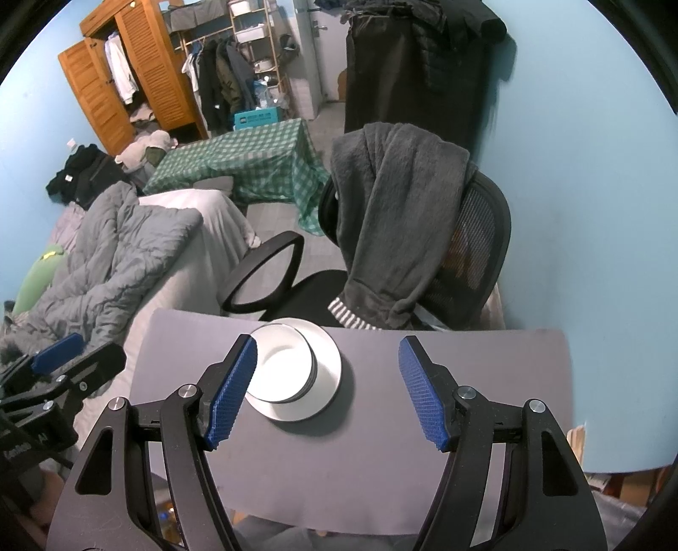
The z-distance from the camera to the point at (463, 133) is 77.7 centimeters.
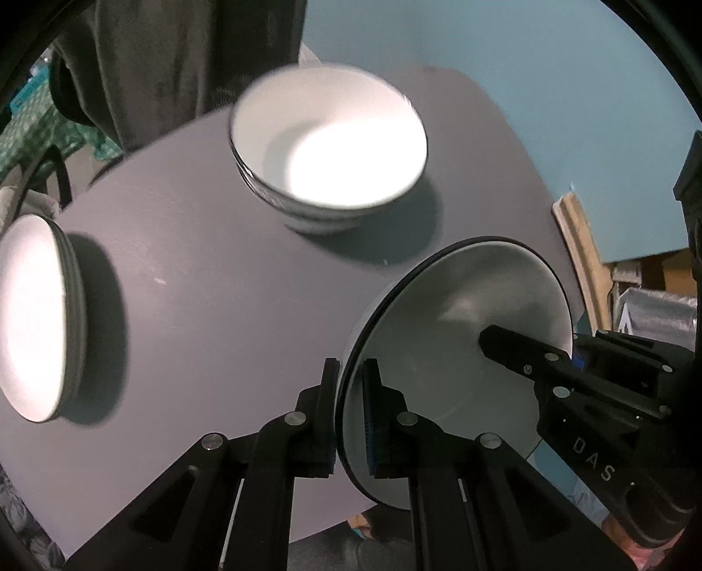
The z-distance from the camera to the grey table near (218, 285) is 17.4 centimeters.
